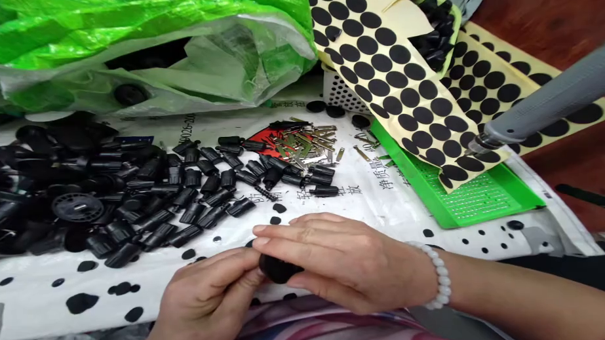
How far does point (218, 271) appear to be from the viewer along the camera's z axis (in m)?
0.15

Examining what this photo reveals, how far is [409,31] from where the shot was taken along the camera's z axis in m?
0.29

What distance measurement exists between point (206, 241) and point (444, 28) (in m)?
0.55

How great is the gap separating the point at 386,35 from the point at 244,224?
0.41m

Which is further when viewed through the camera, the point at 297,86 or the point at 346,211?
the point at 297,86

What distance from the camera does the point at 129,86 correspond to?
0.29 metres

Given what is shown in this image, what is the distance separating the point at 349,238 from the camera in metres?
0.15

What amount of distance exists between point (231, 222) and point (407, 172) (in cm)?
25.7

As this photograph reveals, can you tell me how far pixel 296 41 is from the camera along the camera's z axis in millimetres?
195

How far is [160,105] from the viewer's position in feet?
0.97

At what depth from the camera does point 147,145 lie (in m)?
0.31

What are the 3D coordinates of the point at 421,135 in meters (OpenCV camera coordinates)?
(0.186, -0.071, 0.302)

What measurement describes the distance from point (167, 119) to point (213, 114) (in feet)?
0.23

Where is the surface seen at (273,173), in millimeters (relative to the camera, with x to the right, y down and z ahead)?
(-38, 5, 281)

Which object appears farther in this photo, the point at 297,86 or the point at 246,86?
the point at 297,86

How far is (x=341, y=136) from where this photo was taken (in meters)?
0.35

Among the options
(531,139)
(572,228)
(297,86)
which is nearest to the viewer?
(572,228)

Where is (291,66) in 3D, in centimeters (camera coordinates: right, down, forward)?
(-1.3, -16.9, 24.9)

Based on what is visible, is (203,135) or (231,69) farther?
(203,135)

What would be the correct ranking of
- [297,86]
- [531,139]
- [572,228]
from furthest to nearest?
[297,86] > [531,139] > [572,228]

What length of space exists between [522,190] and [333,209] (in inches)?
11.04

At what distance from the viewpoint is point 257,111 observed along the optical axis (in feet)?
1.26

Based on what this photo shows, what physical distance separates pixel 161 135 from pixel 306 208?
0.27m
